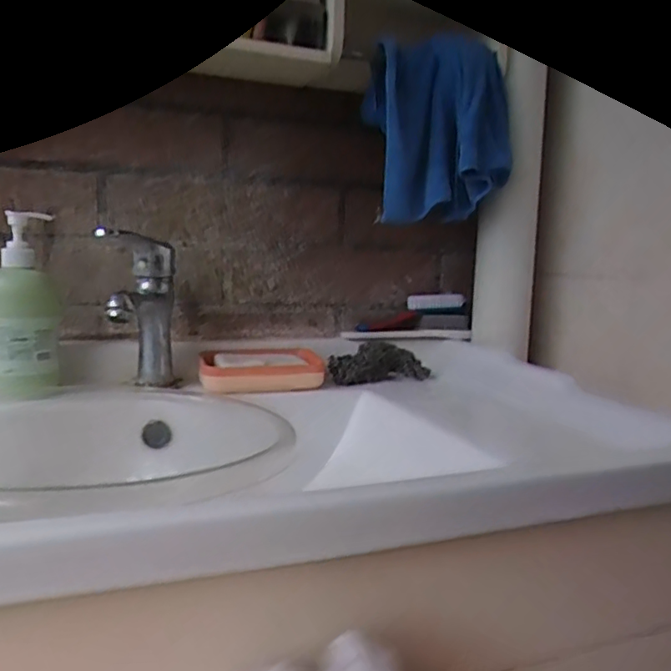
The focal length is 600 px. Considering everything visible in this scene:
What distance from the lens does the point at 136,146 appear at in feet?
2.288

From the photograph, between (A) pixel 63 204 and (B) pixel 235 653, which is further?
(A) pixel 63 204

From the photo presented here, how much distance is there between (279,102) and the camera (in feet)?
2.429

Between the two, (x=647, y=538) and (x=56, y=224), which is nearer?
(x=647, y=538)

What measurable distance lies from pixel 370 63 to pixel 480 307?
1.093 feet

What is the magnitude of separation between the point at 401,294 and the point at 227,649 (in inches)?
22.27

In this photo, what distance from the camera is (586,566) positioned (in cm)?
40.8

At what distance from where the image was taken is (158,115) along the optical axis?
2.294 ft

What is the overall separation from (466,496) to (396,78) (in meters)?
0.513

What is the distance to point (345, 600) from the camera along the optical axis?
1.149 feet

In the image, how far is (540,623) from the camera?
399 mm

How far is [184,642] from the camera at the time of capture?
33.5cm

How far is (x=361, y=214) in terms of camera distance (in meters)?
0.795

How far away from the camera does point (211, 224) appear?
74.0 cm

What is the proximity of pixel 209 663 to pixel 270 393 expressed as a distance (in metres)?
0.354

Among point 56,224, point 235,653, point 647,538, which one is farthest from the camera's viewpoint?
point 56,224

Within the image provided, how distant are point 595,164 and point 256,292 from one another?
47.7cm

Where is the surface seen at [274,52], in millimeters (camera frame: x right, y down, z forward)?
(-69, -320, 681)

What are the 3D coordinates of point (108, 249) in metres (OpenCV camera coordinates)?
(-0.264, -0.099, 0.698)

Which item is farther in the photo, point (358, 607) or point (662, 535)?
point (662, 535)

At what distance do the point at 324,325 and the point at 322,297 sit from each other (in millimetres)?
38

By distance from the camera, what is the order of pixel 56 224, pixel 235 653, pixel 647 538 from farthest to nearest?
pixel 56 224
pixel 647 538
pixel 235 653

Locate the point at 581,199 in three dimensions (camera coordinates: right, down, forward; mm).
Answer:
(340, -189, 832)
